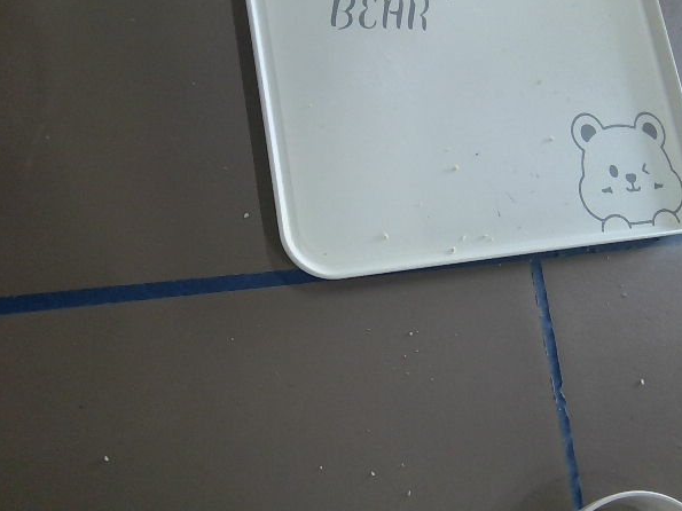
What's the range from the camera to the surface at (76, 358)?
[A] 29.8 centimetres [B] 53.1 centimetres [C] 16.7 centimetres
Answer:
A
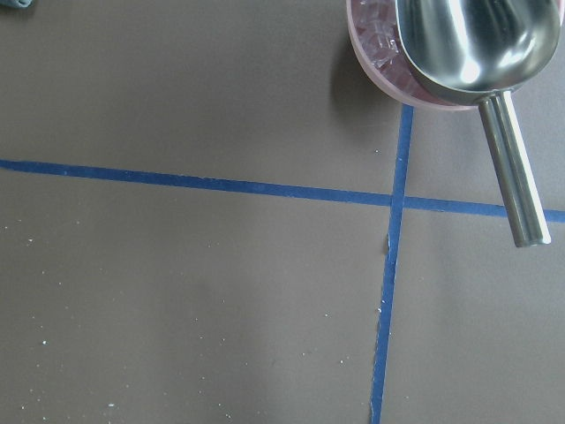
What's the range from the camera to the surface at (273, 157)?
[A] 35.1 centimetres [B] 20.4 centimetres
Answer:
A
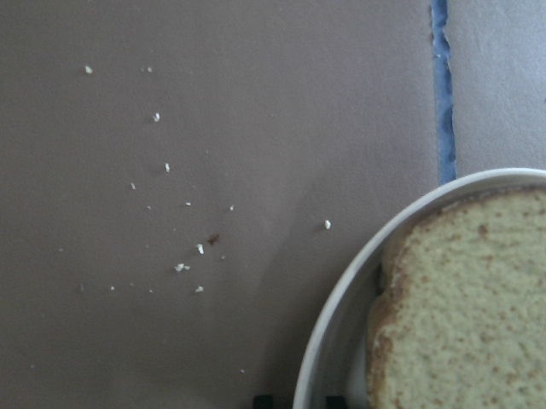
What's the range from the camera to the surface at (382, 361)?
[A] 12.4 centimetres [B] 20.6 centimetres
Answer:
A
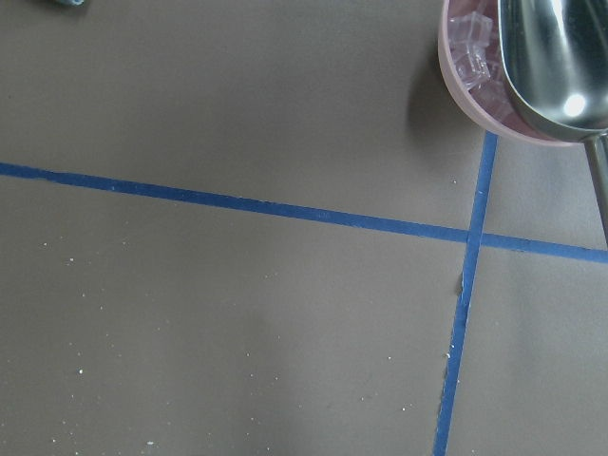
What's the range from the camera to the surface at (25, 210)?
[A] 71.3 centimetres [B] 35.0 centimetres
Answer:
B
